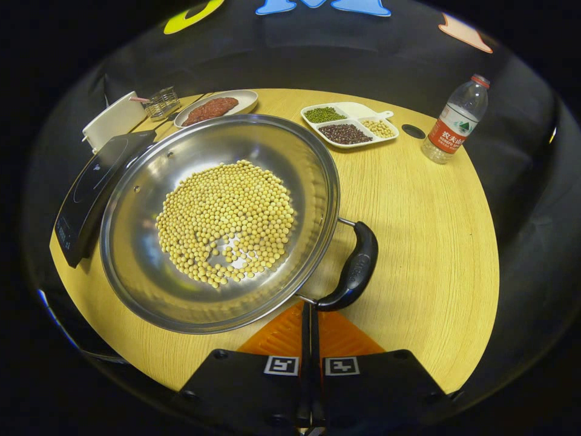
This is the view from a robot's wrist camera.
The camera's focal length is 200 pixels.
Comparing how far the spot at (285, 347) and the spot at (438, 259) are from the camera, the farther is the spot at (438, 259).
The camera depth at the spot at (249, 92) is 39.5 cm.
The distance from the camera to the spot at (248, 133) comes out to 23.5 cm.
The z-distance from the camera to the spot at (411, 109) is 39.1 cm.
The camera depth at the spot at (397, 339) is 13.4 cm.
In this image, the depth of the spot at (262, 264) is roughly 18.3 cm.
The straight-line distance between the spot at (248, 133) and the spot at (397, 339) is 32.6 cm.
The actual distance between the spot at (285, 347) and the spot at (411, 109) is close to 62.7 cm.
